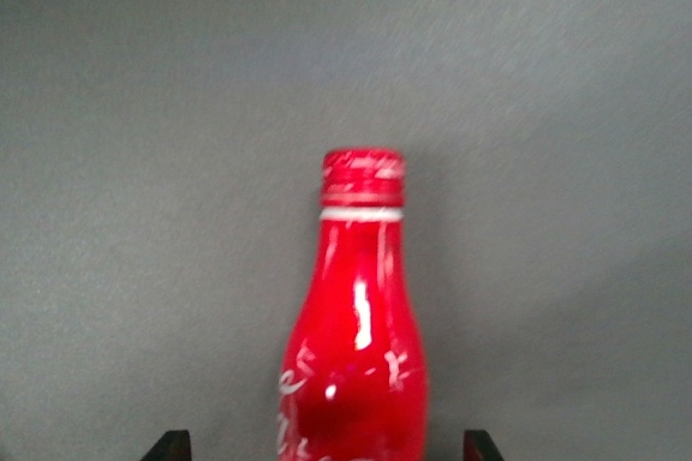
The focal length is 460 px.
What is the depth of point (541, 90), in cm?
17.2
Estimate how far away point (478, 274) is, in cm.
18.1
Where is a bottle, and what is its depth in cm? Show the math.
Pixel: (352, 381)
Edge pixels: (284, 357), (422, 357)
Apparent size = 422 − 284 = 138 px
Actual size ≈ 4.6 cm
Depth = focal length × actual size / apparent size = 460 × 4.6 / 138 = 15.3 cm
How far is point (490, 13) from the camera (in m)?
0.169
